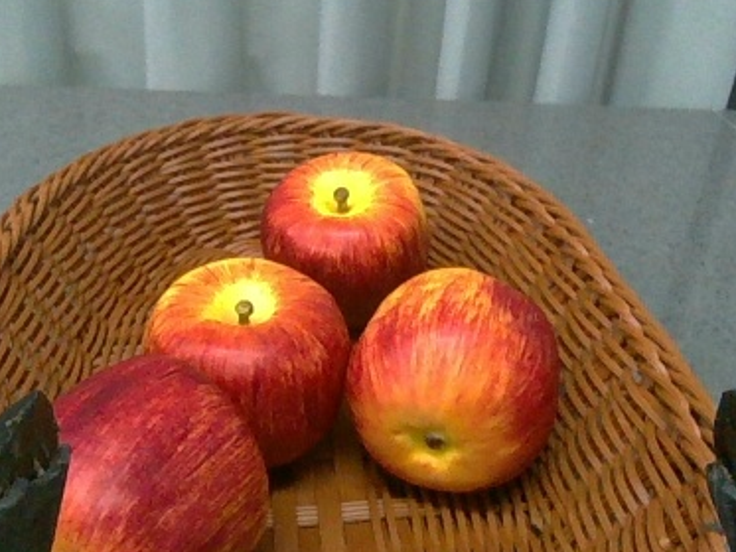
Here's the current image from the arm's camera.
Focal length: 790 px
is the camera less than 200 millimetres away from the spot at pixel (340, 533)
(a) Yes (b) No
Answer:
b
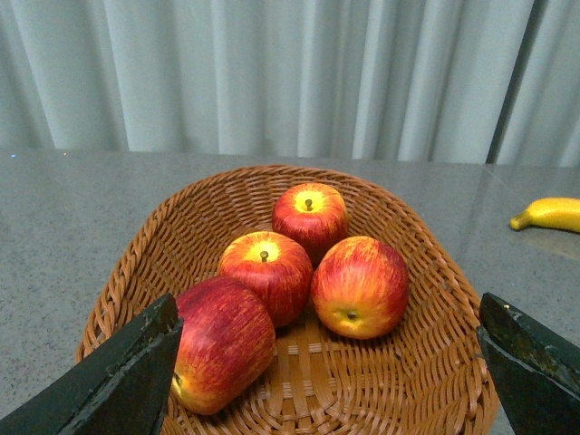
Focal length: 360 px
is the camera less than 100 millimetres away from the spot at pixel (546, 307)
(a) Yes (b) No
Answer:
b
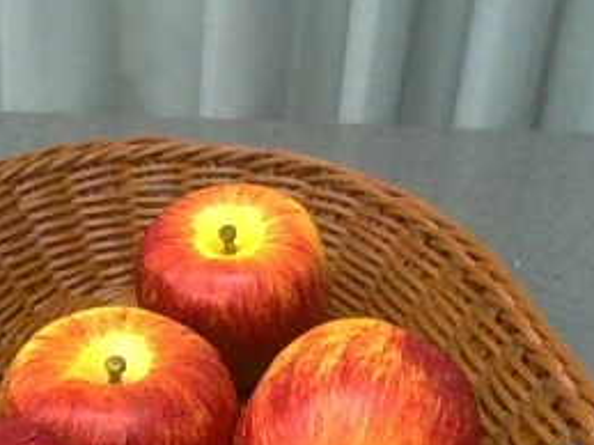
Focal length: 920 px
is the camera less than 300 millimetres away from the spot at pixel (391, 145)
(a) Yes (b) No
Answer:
b
